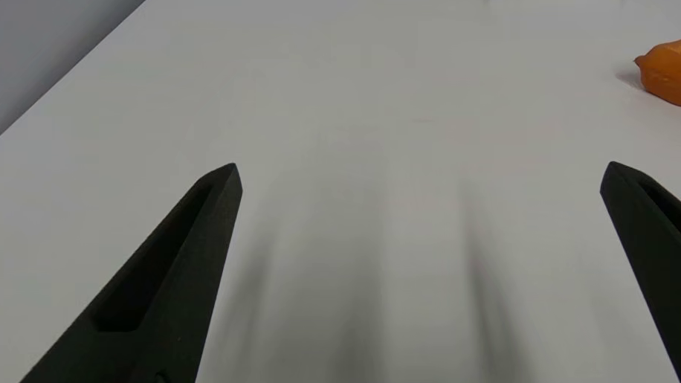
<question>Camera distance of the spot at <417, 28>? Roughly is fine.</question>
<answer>Depth: 43 centimeters.</answer>
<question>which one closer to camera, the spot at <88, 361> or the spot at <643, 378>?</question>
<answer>Going with the spot at <88, 361>.</answer>
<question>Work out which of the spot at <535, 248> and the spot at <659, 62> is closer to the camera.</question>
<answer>The spot at <535, 248>.</answer>
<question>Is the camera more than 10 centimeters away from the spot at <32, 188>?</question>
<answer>Yes.</answer>
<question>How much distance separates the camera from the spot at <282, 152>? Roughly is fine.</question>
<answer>30 centimeters from the camera.</answer>
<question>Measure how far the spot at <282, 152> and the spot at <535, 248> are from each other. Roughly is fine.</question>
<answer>They're about 16 centimeters apart.</answer>
